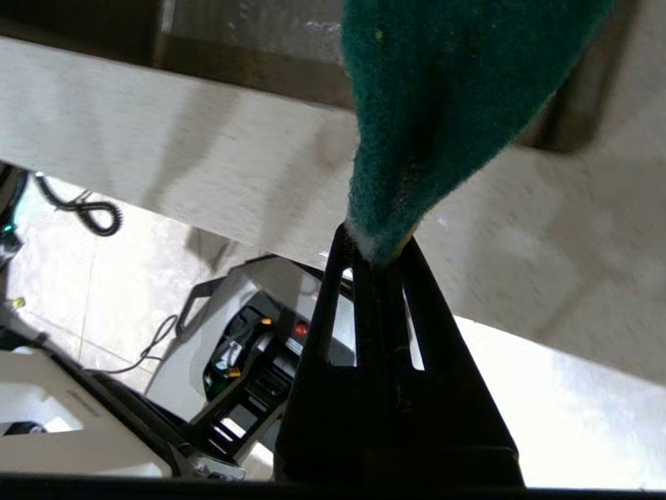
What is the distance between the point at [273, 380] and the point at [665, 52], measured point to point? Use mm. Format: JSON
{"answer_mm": 895}

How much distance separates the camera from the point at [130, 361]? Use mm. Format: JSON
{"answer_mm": 1431}

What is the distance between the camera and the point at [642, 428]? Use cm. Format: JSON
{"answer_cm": 103}

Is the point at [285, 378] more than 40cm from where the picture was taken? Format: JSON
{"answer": true}

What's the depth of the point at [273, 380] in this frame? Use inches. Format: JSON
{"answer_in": 38}

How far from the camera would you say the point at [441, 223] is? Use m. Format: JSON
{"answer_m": 0.27}

